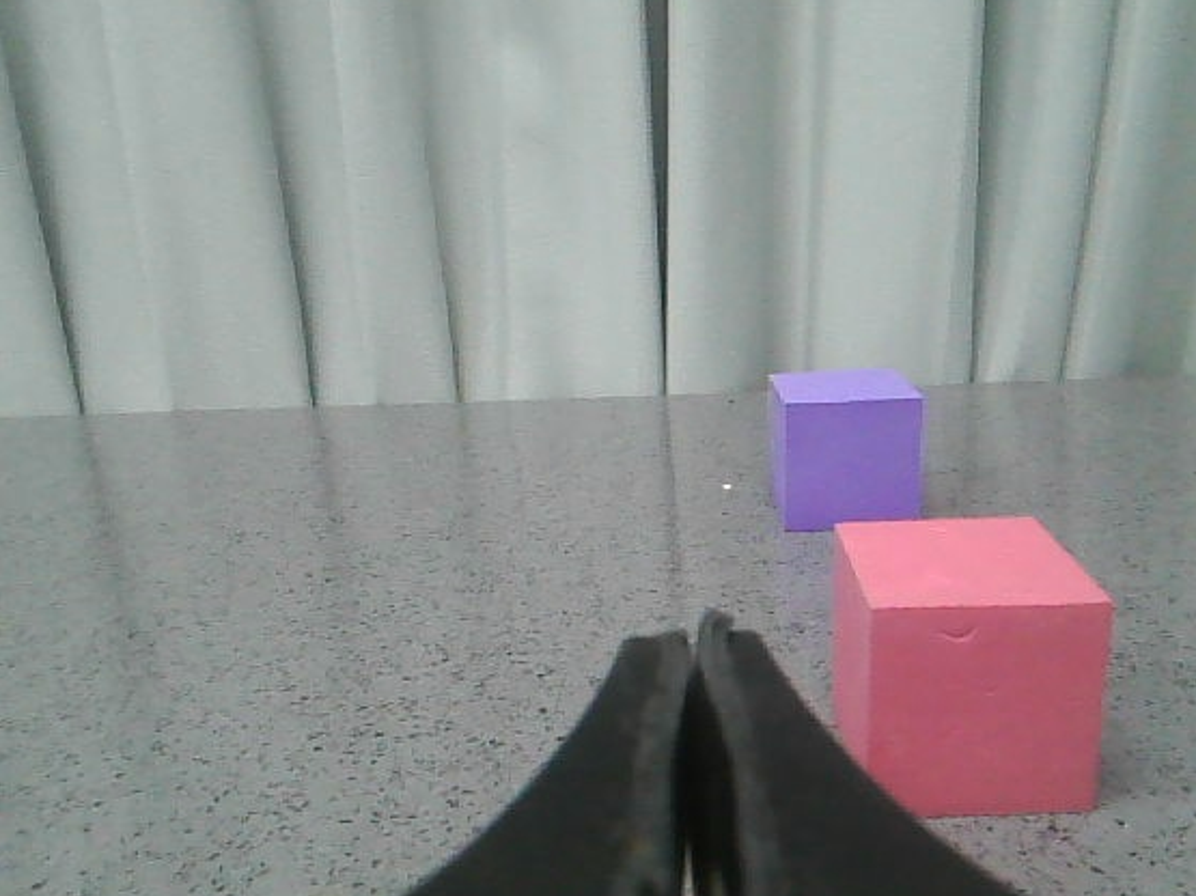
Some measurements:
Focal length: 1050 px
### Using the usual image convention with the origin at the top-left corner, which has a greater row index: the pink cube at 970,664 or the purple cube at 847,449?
the pink cube

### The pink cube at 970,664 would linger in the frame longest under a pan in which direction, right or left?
right

